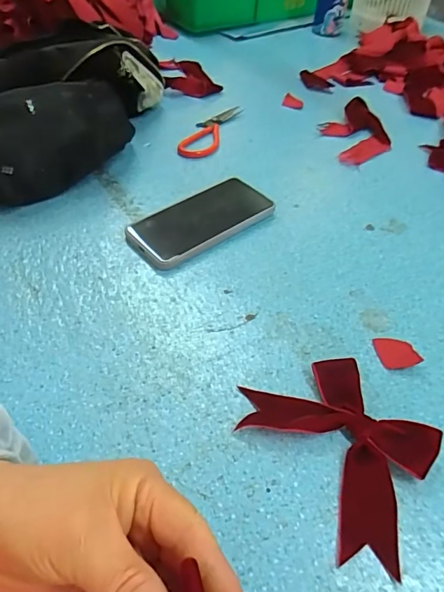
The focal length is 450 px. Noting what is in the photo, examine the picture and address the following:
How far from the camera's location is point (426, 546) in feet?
0.968

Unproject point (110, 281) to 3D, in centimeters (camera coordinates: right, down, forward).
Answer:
(-11.1, -1.4, 44.6)

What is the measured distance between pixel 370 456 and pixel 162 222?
31.5 centimetres

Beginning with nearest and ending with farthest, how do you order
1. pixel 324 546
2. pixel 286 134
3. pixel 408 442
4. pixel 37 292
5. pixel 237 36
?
pixel 324 546 → pixel 408 442 → pixel 37 292 → pixel 286 134 → pixel 237 36

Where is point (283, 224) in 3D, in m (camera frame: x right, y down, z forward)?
(0.071, -0.083, 0.517)

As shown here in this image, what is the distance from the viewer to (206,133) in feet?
2.126

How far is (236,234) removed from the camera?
49.4 centimetres

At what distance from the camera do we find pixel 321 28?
939mm

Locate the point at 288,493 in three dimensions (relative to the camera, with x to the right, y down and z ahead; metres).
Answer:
(0.046, 0.138, 0.314)

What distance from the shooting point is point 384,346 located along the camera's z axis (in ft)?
1.326

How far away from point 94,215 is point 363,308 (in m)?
0.314

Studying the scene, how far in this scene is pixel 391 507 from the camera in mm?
306

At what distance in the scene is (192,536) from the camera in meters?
0.193

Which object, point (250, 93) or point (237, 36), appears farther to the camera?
point (237, 36)

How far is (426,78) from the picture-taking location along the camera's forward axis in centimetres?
75.8

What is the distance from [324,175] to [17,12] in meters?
0.576

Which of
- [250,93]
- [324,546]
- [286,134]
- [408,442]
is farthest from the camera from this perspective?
[250,93]

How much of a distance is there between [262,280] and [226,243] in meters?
0.065

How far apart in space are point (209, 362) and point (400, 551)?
0.625 ft

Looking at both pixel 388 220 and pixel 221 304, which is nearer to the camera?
pixel 221 304

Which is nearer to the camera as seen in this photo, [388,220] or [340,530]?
[340,530]

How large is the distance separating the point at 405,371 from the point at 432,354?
3.6 cm

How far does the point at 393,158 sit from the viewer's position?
627mm
